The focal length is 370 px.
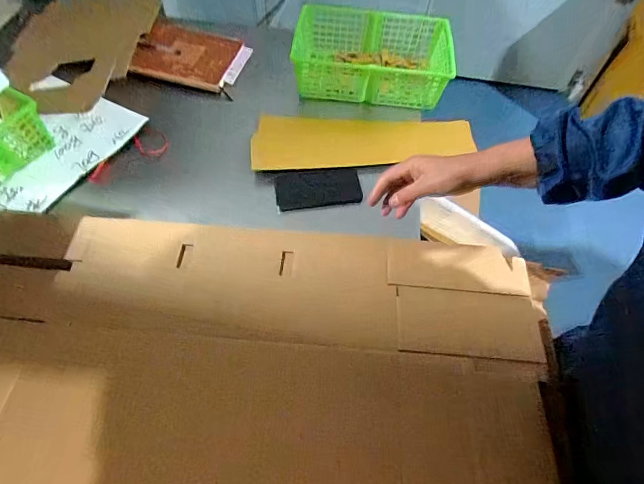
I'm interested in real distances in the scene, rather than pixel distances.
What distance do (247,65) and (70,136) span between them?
0.41 meters

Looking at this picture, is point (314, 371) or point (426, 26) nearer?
point (314, 371)

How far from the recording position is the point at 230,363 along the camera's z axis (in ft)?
1.54

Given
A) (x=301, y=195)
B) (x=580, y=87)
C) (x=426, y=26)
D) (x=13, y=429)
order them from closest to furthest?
(x=13, y=429) < (x=301, y=195) < (x=426, y=26) < (x=580, y=87)

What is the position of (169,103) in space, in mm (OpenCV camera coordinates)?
(-333, -304, 818)

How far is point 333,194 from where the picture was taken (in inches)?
27.17

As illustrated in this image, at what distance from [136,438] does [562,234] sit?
1.28 metres

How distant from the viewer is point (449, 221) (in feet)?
3.99

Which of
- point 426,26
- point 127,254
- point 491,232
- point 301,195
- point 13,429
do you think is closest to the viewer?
point 13,429

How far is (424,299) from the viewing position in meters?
0.51

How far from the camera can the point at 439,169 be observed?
18.31 inches

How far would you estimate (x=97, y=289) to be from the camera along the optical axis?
0.51m

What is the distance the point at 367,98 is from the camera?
818 millimetres

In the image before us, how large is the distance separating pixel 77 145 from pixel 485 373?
2.674 ft

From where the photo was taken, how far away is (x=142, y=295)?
50.2 cm

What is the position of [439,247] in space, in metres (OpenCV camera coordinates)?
(0.170, 0.008, 0.541)

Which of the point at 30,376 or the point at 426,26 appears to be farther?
the point at 426,26

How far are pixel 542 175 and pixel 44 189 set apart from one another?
798 mm

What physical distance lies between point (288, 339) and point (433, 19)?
76.5 centimetres

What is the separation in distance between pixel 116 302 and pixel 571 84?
213.4cm

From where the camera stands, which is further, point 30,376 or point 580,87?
point 580,87

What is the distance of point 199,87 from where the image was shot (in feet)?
2.69

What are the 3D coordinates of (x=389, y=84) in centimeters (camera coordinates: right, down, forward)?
(14.1, -32.9, 78.4)
